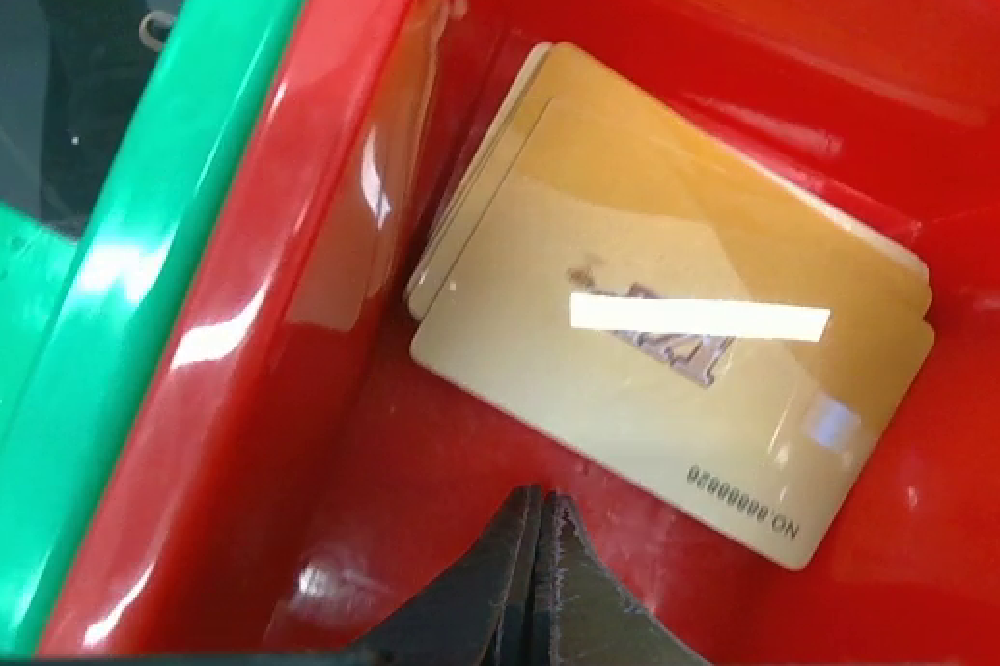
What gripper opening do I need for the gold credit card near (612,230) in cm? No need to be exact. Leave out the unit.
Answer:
6
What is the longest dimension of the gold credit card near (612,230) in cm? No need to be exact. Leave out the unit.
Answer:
9
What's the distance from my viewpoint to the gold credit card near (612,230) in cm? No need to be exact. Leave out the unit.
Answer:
13
